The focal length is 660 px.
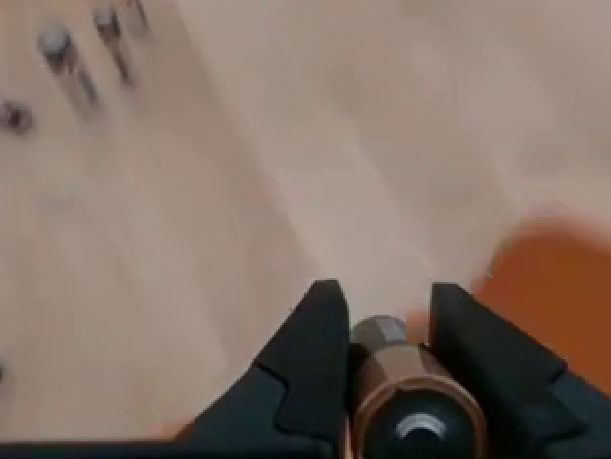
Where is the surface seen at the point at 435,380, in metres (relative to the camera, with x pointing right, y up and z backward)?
(0.014, -0.017, -0.073)

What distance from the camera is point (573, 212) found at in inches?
10.97

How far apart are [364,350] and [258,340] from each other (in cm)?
17.7

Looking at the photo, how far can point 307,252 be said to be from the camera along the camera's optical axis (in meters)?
0.276

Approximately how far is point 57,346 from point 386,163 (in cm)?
15.6

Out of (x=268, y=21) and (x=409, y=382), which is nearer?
(x=409, y=382)

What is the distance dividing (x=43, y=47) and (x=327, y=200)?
0.135 m

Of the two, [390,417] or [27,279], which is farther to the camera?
[27,279]

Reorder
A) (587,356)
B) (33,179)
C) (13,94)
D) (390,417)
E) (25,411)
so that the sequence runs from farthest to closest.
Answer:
(13,94) > (33,179) > (25,411) > (587,356) > (390,417)

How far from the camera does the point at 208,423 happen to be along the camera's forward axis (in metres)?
0.065

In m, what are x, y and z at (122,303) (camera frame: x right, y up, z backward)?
(-0.073, -0.030, -0.270)

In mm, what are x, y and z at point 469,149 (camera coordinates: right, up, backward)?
(75, 37, -295)

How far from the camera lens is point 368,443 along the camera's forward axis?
0.236 ft

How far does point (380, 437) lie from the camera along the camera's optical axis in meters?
0.072

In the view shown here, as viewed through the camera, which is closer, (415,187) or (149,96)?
(415,187)

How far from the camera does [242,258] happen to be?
27.6 centimetres

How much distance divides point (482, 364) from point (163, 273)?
0.701 feet

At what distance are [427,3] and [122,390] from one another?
23.9 centimetres

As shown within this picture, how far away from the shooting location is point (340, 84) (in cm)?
31.5

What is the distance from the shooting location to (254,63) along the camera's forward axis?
12.73 inches

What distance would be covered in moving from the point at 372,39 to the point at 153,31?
0.113 meters

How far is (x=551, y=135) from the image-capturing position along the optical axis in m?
0.297

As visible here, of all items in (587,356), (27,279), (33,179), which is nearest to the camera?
(587,356)
